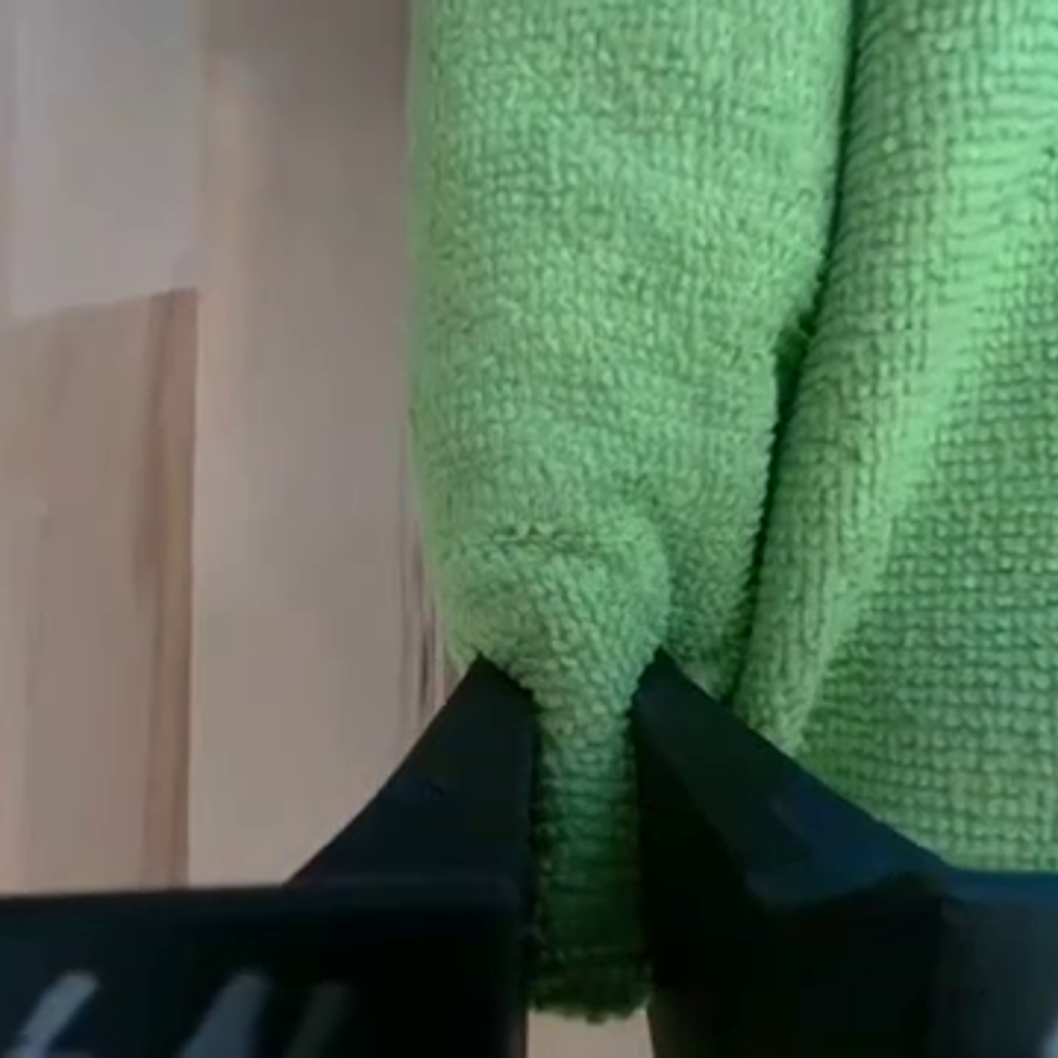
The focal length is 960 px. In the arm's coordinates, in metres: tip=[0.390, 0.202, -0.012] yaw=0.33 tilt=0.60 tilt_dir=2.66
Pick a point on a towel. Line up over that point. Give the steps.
Towel: at (574, 601)
Spot straight below the gripper: (569, 693)
Offset right in the picture: about 0.004 m
Offset up in the picture: about 0.010 m
Picture right, in the arm's axes = (cos(yaw), sin(yaw)) = (cos(0.33), sin(0.33)) = (0.946, 0.324)
Picture up, in the arm's axes = (-sin(yaw), cos(yaw)) = (-0.324, 0.946)
Move = offset right * picture right + offset up * picture up = 0.004 * (0.946, 0.324) + 0.010 * (-0.324, 0.946) = (0.001, 0.011) m
Target = tip + move = (0.390, 0.202) + (0.001, 0.011) = (0.391, 0.213) m
Length of the move = sqrt(0.001^2 + 0.011^2) = 0.011 m
Lined up before moving (within 0.02 m)? 0.011 < 0.02, so yes
